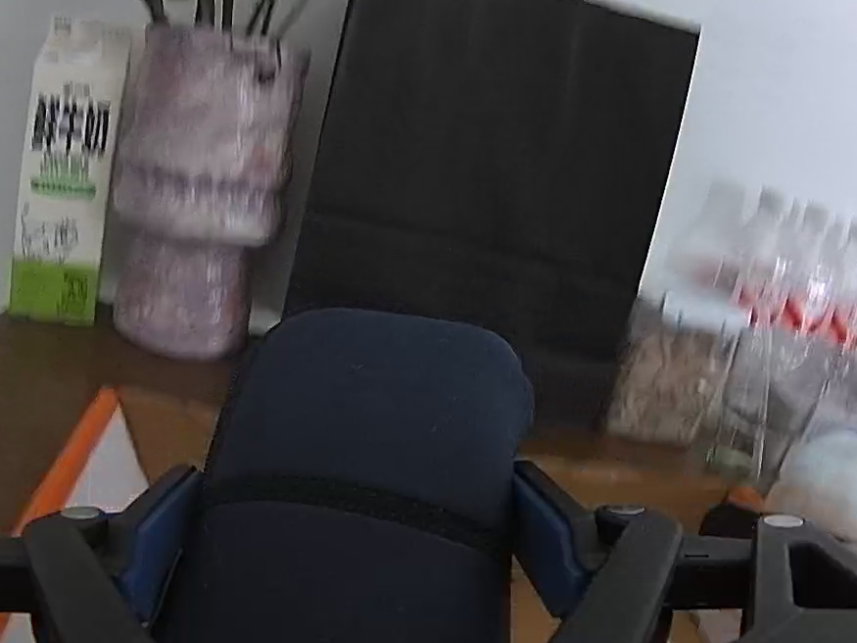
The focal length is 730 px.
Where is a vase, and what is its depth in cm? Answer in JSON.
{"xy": [211, 107], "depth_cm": 47.7}
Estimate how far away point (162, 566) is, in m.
0.11
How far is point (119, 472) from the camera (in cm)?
30.1
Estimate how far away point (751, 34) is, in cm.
57.0
